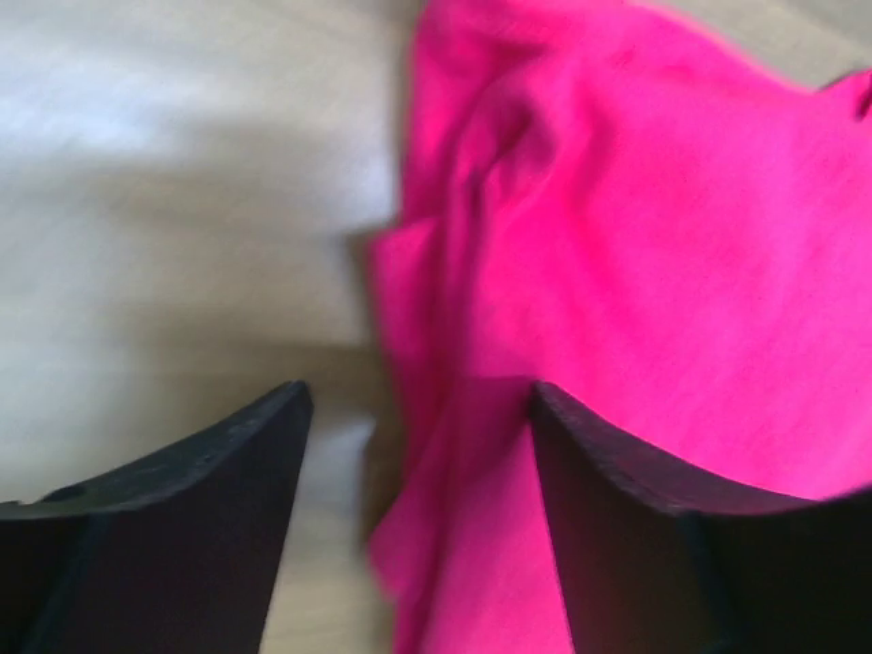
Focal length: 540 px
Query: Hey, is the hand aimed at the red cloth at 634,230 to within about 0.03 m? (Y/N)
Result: N.
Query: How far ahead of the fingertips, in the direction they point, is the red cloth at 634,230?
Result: About 4.2 cm, forward only.
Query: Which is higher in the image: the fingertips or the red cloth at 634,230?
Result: The red cloth at 634,230 is higher in the image.
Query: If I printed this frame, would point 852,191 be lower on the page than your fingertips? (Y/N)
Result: N.
